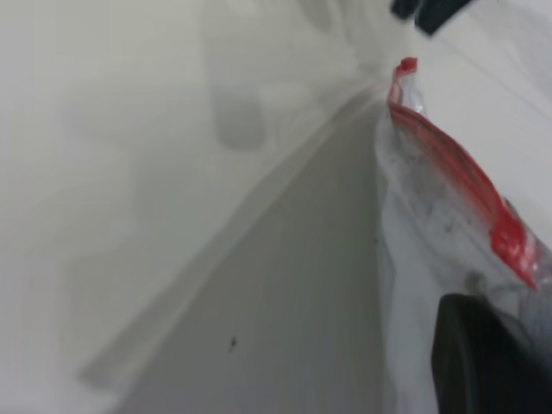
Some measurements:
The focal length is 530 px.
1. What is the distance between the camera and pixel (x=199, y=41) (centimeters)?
31.3 centimeters.
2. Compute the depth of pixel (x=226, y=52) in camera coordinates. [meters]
0.321 meters.
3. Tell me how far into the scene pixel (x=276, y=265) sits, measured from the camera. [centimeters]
28.8 centimeters.
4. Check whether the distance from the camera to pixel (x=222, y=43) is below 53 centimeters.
Yes.
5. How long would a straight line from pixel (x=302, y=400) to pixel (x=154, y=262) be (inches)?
4.0 inches.
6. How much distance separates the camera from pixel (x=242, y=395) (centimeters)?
25.2 centimeters.
